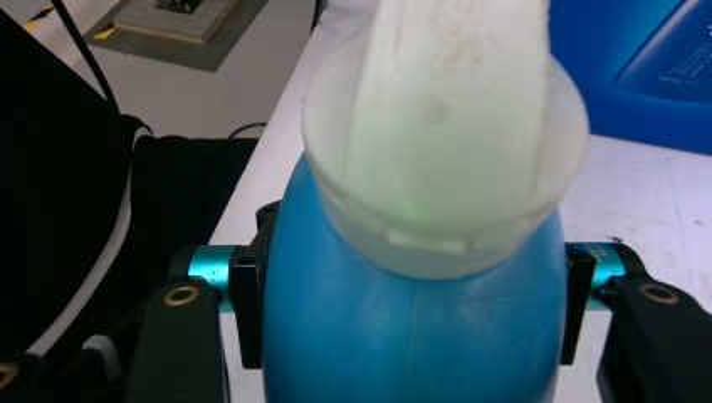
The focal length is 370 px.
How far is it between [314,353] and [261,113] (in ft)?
3.813

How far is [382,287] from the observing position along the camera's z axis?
0.217 feet

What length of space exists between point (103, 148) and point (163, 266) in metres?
0.121

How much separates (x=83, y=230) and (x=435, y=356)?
339mm

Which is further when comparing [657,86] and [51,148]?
[51,148]

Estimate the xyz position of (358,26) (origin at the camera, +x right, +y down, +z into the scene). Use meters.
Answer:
(0.003, -0.165, 0.344)

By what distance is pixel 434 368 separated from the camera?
0.062 m

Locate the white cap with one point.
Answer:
(445, 133)

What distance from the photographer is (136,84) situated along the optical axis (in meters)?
1.255

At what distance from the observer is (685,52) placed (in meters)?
0.204

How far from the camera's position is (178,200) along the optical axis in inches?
14.02

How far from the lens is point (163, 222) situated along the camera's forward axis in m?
0.346

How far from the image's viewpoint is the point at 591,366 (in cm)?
19.6

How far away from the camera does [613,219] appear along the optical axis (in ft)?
0.783

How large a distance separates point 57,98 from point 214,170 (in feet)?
0.449

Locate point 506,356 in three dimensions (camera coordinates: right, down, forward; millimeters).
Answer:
(26, 27, 64)

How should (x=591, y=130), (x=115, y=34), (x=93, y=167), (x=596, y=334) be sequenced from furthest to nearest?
(x=115, y=34) > (x=93, y=167) > (x=591, y=130) > (x=596, y=334)

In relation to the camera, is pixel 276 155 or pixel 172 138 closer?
pixel 276 155
